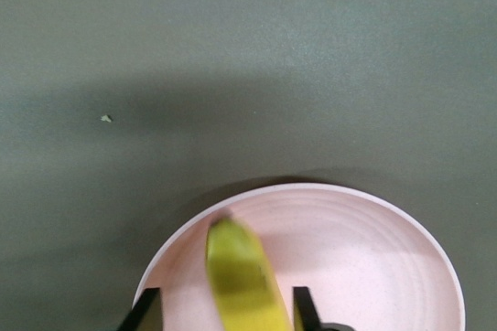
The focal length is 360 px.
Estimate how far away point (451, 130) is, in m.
0.203
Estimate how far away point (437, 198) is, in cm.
21.2
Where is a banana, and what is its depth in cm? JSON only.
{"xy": [250, 305], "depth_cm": 18.5}
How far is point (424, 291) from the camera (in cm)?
20.8
